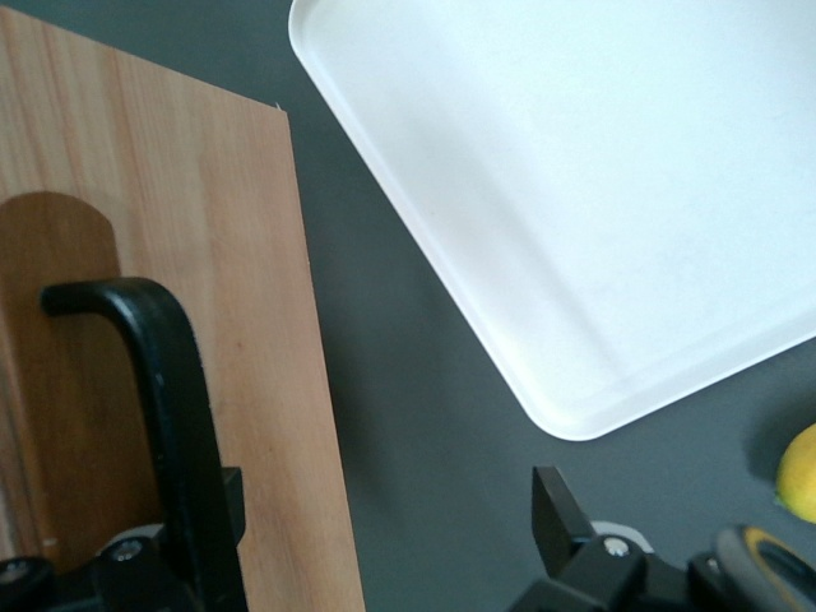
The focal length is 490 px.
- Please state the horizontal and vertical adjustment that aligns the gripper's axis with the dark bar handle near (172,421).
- You'd go 4.3 centimetres to the left and 3.4 centimetres up.
